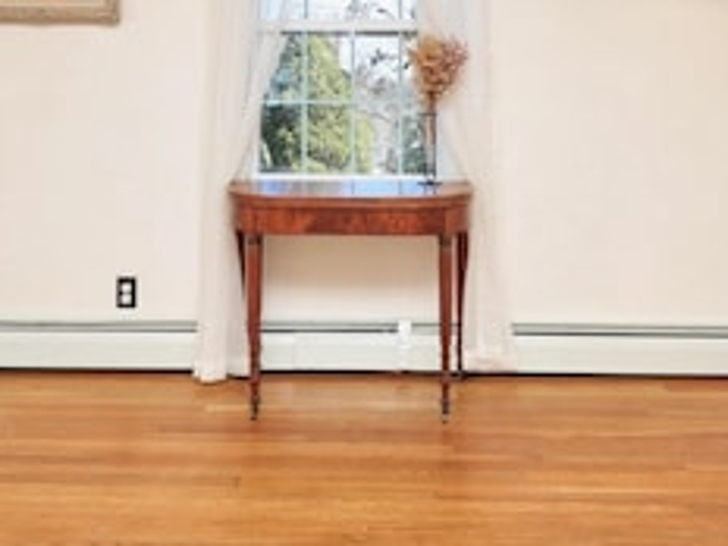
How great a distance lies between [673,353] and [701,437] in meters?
0.77

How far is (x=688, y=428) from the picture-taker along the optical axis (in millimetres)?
3503

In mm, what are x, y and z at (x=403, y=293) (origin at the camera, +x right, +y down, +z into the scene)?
(136, 76, 4035)

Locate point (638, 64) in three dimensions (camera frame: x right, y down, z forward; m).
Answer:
(1.04, -0.82, 4.04)

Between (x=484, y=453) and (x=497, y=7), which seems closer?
(x=484, y=453)

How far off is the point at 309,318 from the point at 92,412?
1.00 metres

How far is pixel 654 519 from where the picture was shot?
2691 mm

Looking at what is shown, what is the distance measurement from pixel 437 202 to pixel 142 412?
1253 mm

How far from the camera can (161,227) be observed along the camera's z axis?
390 cm

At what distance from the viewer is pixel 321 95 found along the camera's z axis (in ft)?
13.1

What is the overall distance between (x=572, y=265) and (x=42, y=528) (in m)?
2.43

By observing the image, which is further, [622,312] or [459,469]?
[622,312]

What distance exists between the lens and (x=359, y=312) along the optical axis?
158 inches

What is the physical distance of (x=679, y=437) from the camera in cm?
340

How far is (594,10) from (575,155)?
1.85 feet

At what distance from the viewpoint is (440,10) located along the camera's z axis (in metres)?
3.85

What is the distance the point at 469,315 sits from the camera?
13.1 feet

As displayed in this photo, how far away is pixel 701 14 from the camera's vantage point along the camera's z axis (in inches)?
159

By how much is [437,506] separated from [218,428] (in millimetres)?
899

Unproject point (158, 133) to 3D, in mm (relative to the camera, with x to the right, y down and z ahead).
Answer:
(-832, -563, 3862)

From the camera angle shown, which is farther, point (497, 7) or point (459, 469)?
point (497, 7)
